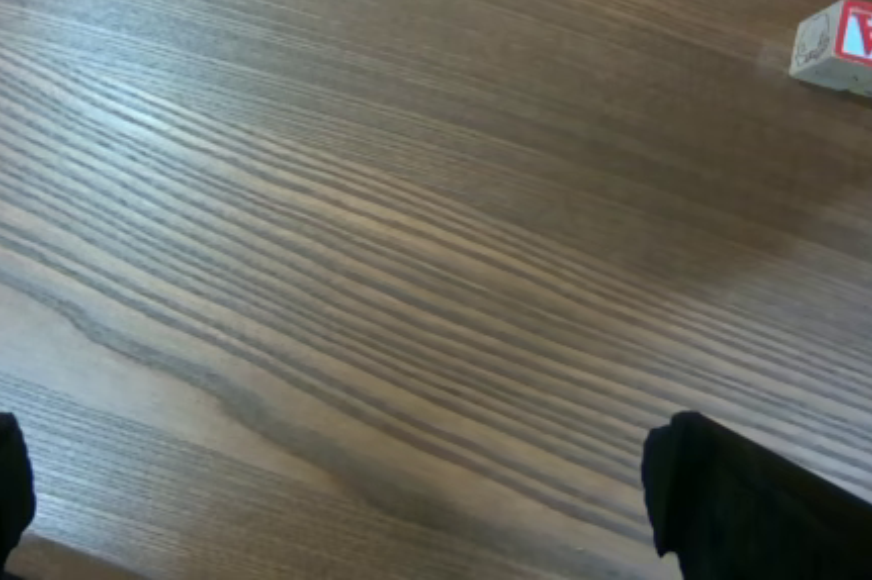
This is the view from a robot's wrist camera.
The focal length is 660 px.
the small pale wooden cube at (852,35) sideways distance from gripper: 23 cm right
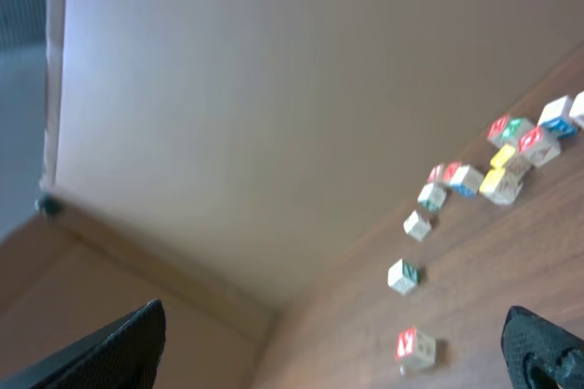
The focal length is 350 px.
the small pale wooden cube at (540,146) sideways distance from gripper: 23 cm right
